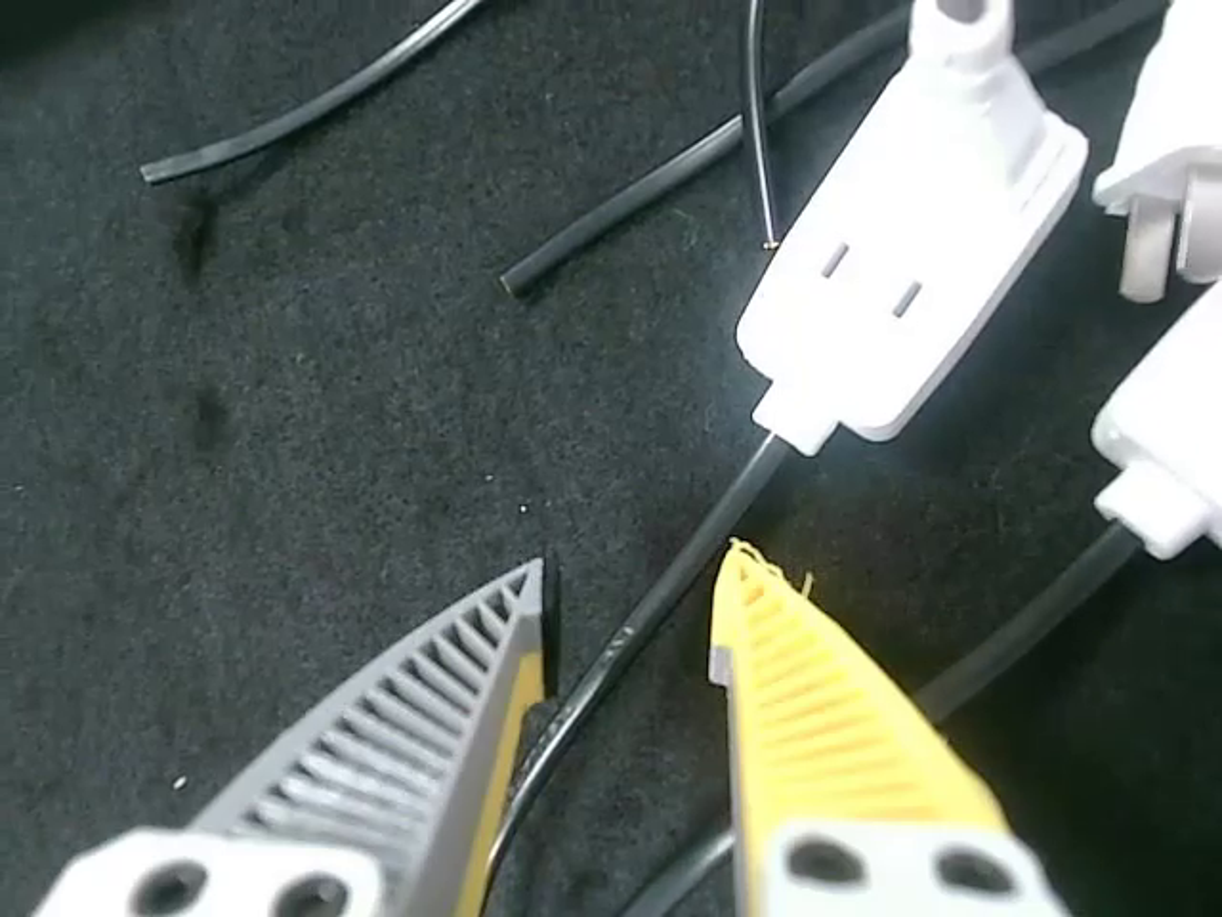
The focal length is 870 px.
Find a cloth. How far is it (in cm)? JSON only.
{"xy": [231, 419], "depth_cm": 18.5}
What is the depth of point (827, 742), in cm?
9.2
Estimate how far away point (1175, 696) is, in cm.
12.3
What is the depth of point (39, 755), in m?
0.19
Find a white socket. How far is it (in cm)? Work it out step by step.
Pixel: (913, 258)
Edges: (798, 450), (1017, 58)
Apparent size = sqrt((1017 - 798)**2 + (450 - 58)**2) = 449 px
Physical size ~ 6.0 cm
Depth = focal length * physical size / apparent size = 870 * 6.0 / 449 = 11.6 cm
